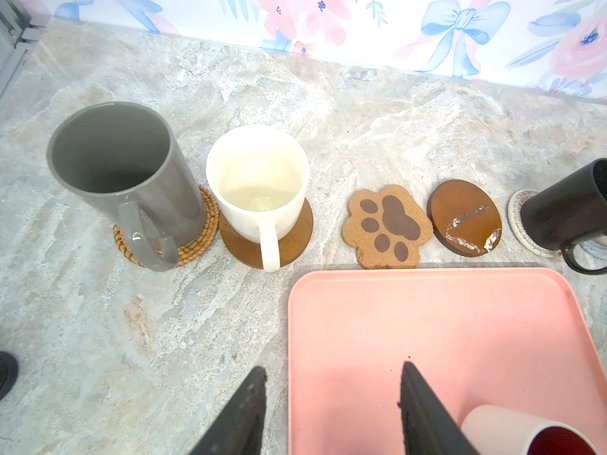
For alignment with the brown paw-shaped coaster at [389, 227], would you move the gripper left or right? right
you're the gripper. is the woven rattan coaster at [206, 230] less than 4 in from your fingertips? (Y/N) N
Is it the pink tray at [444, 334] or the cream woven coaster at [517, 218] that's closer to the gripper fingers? the pink tray
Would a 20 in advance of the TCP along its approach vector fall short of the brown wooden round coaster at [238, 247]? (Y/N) N
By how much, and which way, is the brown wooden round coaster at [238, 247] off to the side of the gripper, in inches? left: 4.0 in
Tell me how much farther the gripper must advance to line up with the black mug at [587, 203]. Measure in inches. 8.8 in
